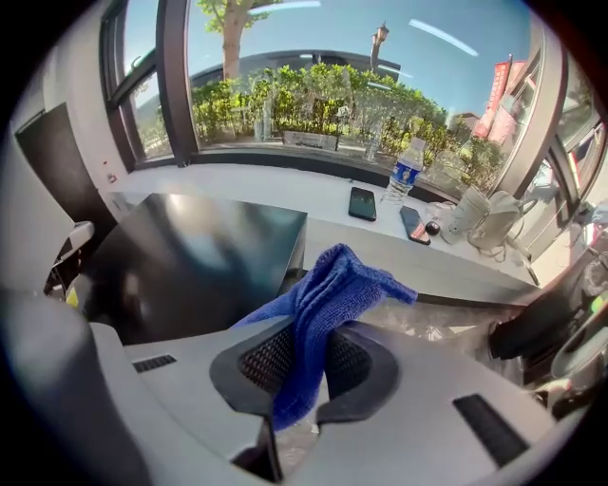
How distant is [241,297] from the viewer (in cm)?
13.6

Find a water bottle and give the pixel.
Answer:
[406, 169]

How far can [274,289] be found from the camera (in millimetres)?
145

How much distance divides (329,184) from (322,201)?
12.4 cm

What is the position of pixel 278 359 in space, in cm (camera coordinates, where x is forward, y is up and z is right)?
(7.7, -7.3, -1.8)

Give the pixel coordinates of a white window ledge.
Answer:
(313, 205)

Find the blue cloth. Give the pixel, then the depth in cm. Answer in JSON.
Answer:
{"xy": [318, 305], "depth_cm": 9.0}

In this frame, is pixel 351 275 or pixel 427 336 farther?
pixel 427 336

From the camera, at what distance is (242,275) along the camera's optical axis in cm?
15.1

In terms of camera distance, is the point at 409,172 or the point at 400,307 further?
the point at 400,307

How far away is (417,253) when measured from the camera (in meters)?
0.375

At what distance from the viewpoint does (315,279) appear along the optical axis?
10.1cm

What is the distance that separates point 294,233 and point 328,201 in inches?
10.77

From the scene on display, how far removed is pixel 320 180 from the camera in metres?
0.521

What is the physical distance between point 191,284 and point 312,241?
1.089 ft

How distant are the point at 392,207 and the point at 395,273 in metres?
0.251

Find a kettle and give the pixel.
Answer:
(484, 219)

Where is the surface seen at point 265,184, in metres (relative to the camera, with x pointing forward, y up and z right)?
(0.473, 0.211, -0.148)

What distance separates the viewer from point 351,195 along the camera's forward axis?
45.8cm

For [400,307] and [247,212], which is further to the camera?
[400,307]

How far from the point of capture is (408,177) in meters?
0.288
